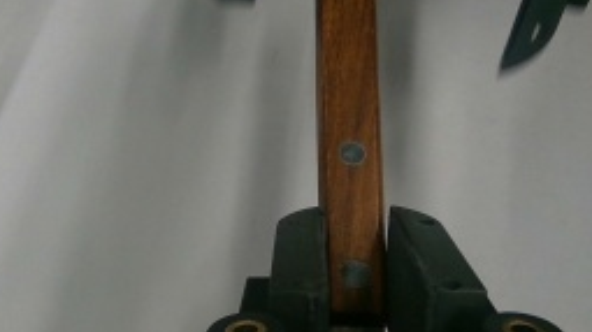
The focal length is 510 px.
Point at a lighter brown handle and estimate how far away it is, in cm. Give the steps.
Position in the image: (351, 184)
Opposite edges: (319, 140), (379, 138)
Span in the image = sqrt((379 - 319)^2 + (140 - 138)^2) = 60 px
Actual span ≈ 1.2 cm
Distance from the camera = focal length * actual span / span in the image = 510 * 1.2 / 60 = 10.2 cm
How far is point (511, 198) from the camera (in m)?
0.181
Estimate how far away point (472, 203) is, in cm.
18.0
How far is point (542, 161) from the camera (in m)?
0.187
